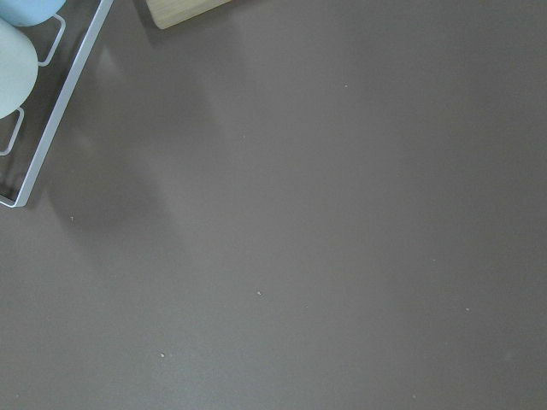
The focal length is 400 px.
So how far away from us is the surface at (144, 13) in this picture (inches)?
About 13.8 inches.
So how far away from us is the surface at (209, 288) in this picture (inches)?
About 14.4 inches.
So how far away from us is the surface at (509, 99) in this picture (inches)?
About 13.5 inches.
So how far away from us is the surface at (134, 375) in this picture (inches)?
About 14.8 inches.
So how far away from us is the surface at (375, 262) in this picture (inches)?
About 14.1 inches.
So how far away from us is the surface at (522, 243) in this picture (inches)?
About 13.8 inches.
how far between the surface at (209, 288) and the surface at (465, 217)
(in inches)
About 9.4 inches.
